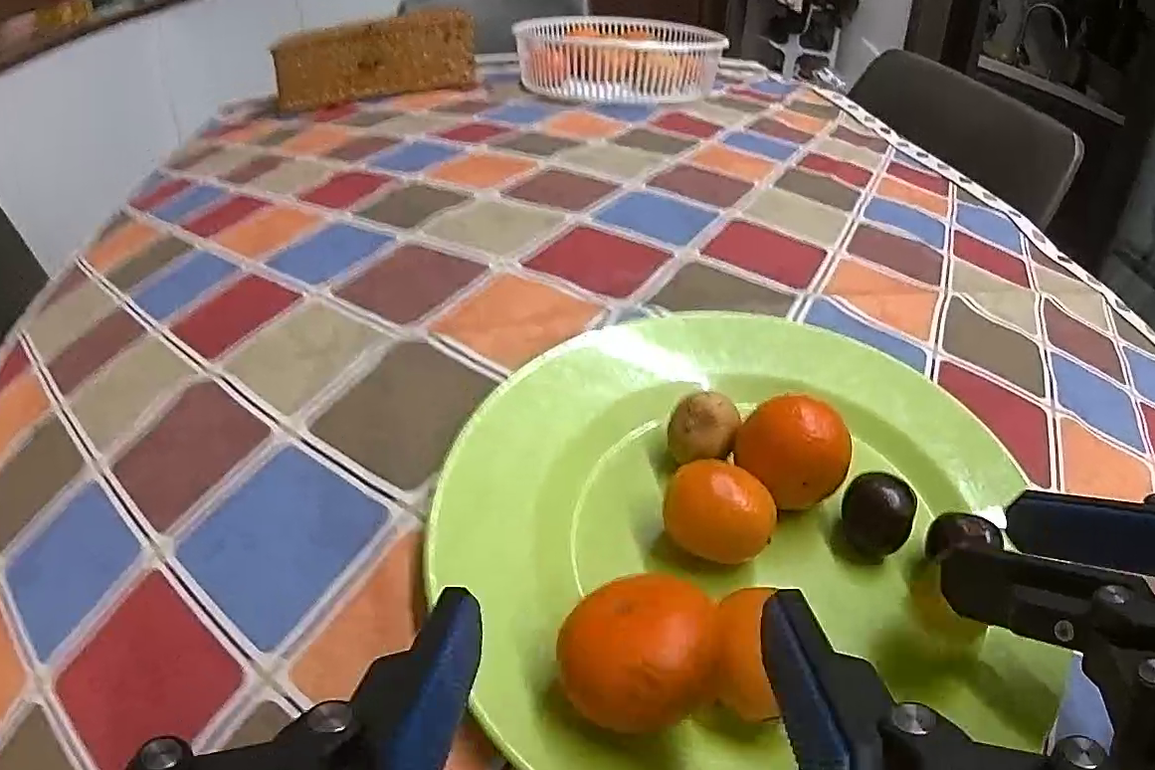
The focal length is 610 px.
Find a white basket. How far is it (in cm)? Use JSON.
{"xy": [617, 59], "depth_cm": 56.3}
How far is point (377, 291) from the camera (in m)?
0.301
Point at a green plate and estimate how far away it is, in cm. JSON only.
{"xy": [527, 486], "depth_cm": 19.6}
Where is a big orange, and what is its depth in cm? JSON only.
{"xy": [636, 654], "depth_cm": 12.9}
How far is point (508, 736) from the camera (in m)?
0.134
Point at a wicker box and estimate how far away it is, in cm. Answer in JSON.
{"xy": [374, 61], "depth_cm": 58.3}
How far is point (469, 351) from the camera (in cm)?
26.8
